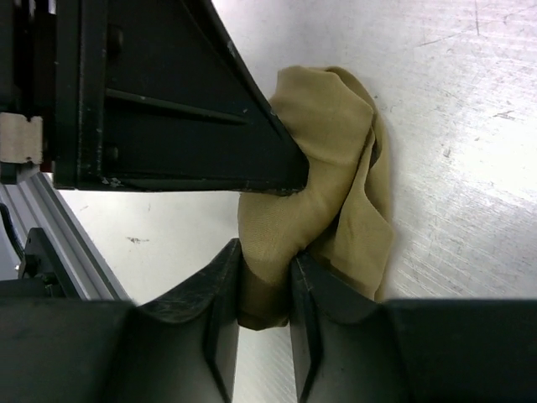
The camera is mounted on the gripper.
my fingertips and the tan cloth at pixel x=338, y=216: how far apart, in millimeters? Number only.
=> 38
